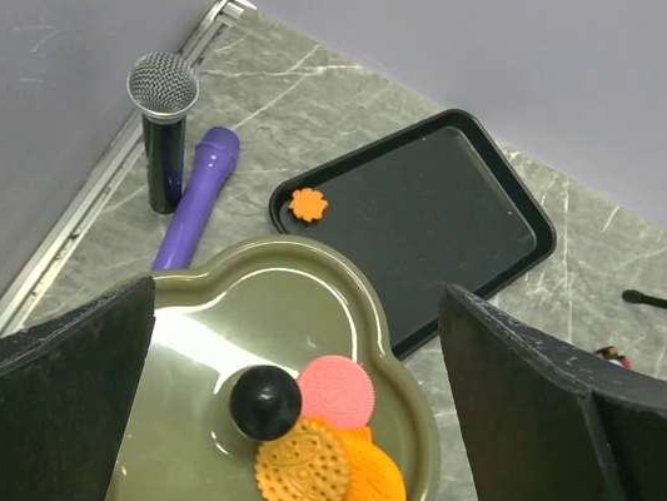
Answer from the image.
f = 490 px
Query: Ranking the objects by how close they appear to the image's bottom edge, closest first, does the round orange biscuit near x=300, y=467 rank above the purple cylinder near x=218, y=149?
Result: Yes.
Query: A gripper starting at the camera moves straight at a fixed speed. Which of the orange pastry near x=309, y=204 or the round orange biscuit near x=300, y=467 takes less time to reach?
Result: The round orange biscuit.
